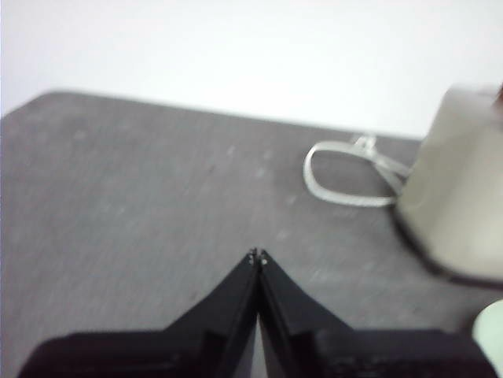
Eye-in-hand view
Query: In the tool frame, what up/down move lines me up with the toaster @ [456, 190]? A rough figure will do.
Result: 59 mm down
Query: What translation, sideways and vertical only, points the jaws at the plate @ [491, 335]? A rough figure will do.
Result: 220 mm right and 173 mm down
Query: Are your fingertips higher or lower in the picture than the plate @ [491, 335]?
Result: higher
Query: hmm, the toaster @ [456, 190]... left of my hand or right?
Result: right
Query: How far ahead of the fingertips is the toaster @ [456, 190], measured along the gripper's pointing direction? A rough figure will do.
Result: 233 mm
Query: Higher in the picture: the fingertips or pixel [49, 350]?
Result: the fingertips
